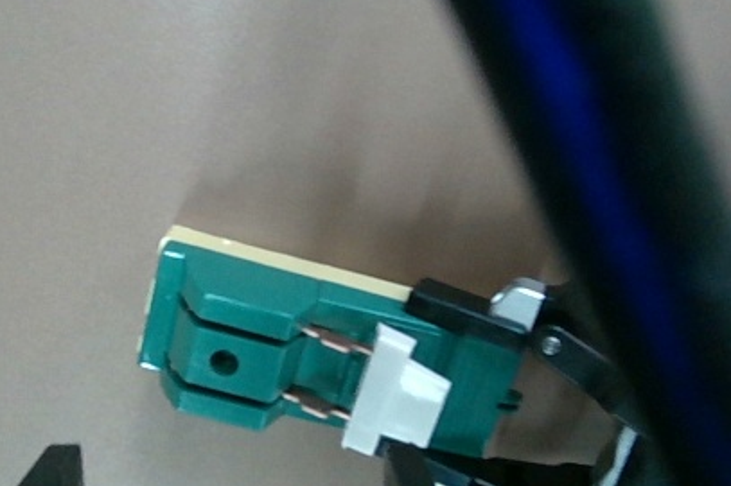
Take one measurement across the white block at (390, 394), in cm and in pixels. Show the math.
Real span ≈ 2.5 cm
Opposite edges: (360, 385), (441, 410)
Span in the image = √((441 - 360)² + (410 - 385)²) = 85 px
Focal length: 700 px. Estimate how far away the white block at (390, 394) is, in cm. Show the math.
Distance from the camera = focal length × real span / span in the image = 700 × 2.5 / 85 = 20.6 cm
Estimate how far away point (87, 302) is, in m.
0.252
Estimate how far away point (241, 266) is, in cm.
21.9
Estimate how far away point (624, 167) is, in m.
0.196
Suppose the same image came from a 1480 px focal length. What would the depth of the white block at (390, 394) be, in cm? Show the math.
Distance from the camera = focal length × real span / span in the image = 1480 × 2.5 / 85 = 43.5 cm
